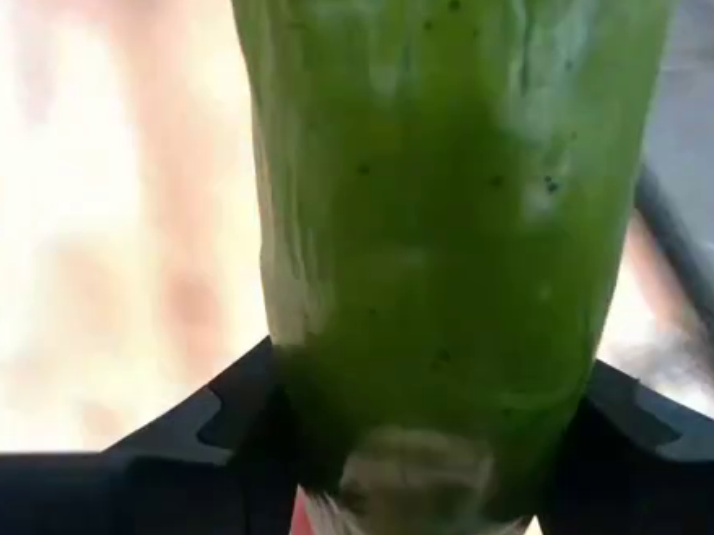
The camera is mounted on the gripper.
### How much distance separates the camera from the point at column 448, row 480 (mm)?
The z-distance from the camera to the point at column 448, row 480 is 70 mm.

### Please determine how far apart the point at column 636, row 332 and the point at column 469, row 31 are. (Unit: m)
The direct distance between the point at column 636, row 332 and the point at column 469, row 31 works out to 0.384 m.

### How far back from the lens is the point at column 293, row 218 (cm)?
The distance from the camera to the point at column 293, row 218 is 6.1 cm.

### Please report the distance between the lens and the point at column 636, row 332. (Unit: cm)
The range from the camera to the point at column 636, row 332 is 37.3 cm.

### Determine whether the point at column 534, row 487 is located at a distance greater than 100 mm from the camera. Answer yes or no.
No.

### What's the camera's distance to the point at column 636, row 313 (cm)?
The distance between the lens and the point at column 636, row 313 is 38.0 cm.

